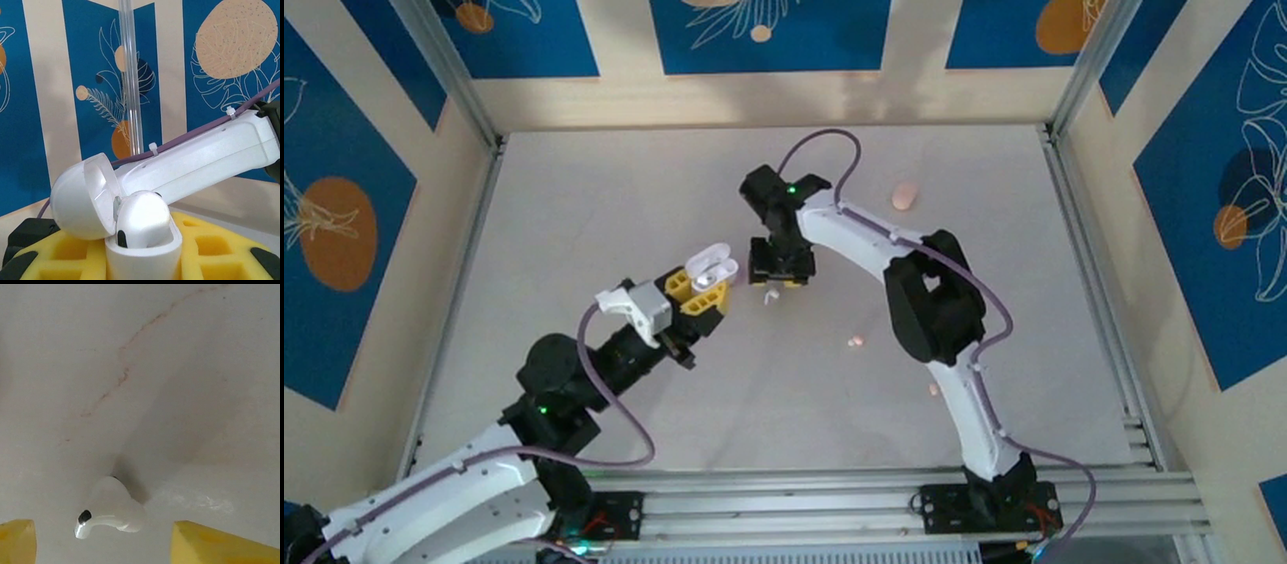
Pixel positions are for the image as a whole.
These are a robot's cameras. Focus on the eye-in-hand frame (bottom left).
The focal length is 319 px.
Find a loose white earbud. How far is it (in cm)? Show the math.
Location: (110, 515)
Opposite edges: (103, 478), (110, 526)
Size in pixels = √((110 − 103)² + (526 − 478)²) = 49 px
Actual size ≈ 1.7 cm
Depth = focal length × actual size ÷ size in pixels = 319 × 1.7 ÷ 49 = 11.1 cm
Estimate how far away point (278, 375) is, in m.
0.094
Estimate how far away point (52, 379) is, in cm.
10.9
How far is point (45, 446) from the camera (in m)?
0.120
